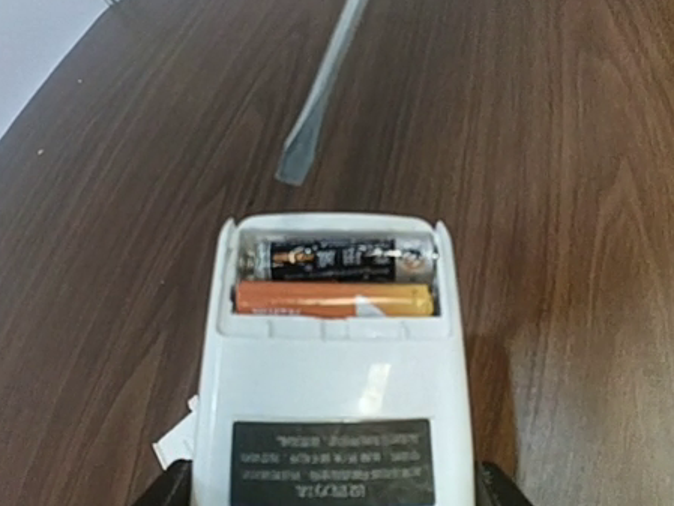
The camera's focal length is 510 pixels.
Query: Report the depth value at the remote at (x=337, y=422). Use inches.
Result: Roughly 3.6 inches from the viewpoint.
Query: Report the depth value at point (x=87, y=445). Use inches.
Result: Roughly 7.7 inches from the viewpoint.
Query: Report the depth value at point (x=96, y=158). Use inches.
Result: Roughly 13.7 inches from the viewpoint.
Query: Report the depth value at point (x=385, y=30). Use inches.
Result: Roughly 11.1 inches from the viewpoint.
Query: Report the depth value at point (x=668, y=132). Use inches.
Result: Roughly 6.5 inches from the viewpoint.
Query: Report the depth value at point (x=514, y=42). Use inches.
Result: Roughly 9.1 inches from the viewpoint.
